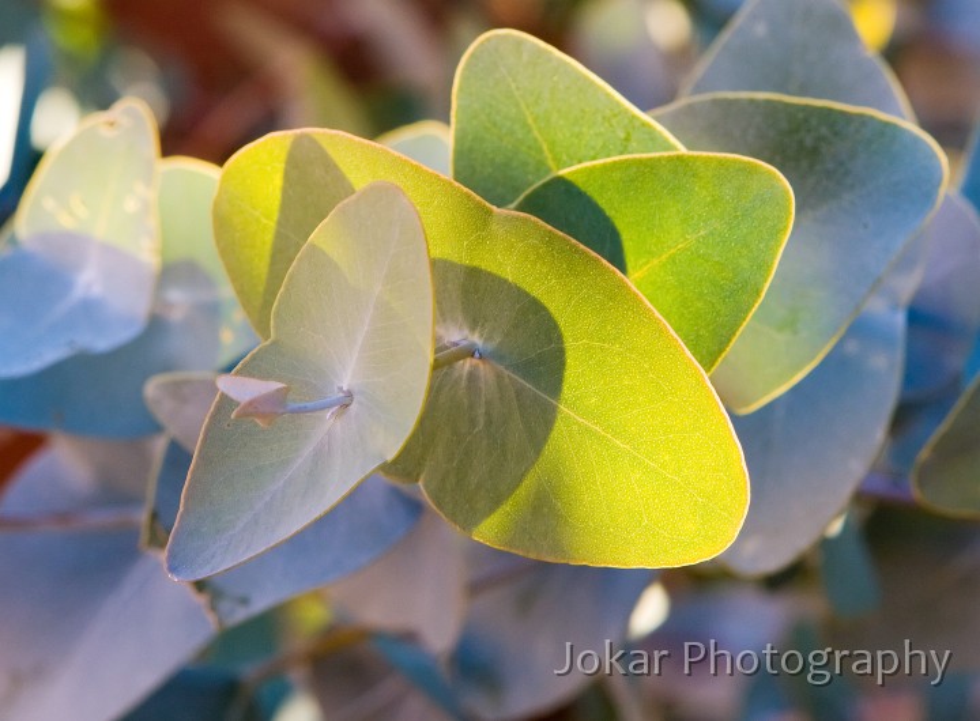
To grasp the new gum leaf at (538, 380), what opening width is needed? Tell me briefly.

Approximately 4.5 centimeters.

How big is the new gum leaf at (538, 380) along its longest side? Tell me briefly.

About 9.5 centimeters, I think.

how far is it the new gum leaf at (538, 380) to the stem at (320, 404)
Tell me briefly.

roughly 3.6 centimeters

